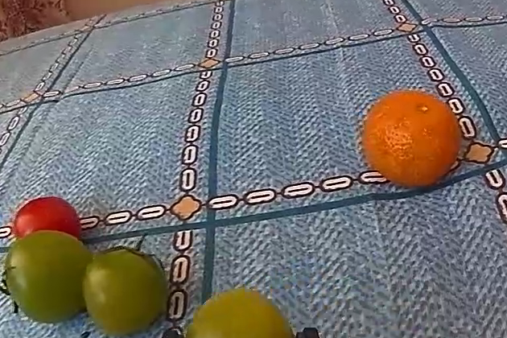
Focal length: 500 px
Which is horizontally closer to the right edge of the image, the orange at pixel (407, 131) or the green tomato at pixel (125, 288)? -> the orange
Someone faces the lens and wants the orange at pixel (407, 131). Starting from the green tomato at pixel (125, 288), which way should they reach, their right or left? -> left
